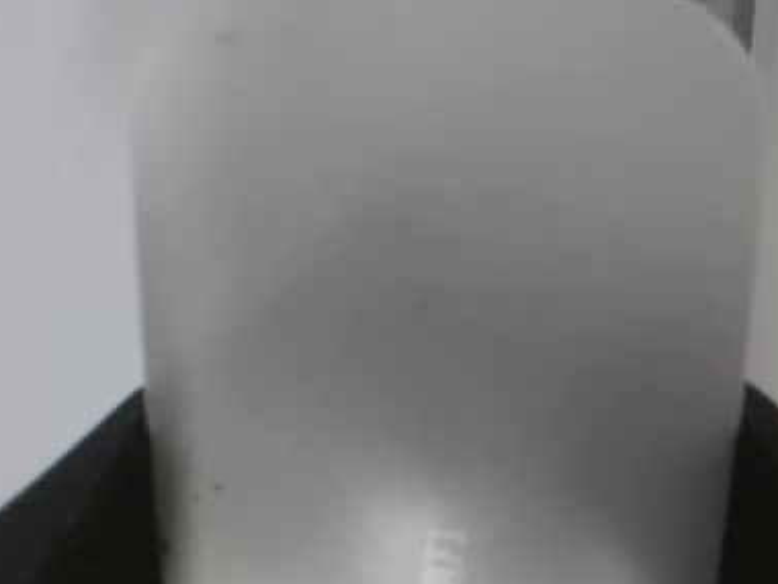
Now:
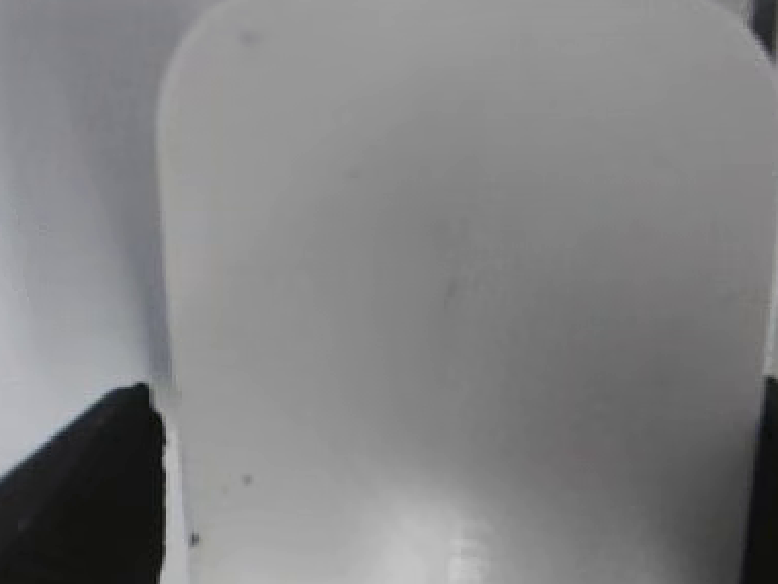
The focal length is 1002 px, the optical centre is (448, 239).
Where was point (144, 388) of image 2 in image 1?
on the gripper
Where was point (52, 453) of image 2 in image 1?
on the gripper
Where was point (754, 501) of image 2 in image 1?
on the gripper
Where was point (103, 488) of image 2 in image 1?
on the gripper
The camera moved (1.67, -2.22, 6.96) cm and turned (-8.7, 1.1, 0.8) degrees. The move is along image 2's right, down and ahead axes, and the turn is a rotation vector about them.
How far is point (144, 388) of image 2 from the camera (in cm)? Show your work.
Same point in image 1: it moves with the camera, so can't triangulate
Depth by eye ≈ 11.8 cm
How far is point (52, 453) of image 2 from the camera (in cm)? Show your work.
Same point in image 1: it moves with the camera, so can't triangulate
Depth by eye ≈ 9.9 cm
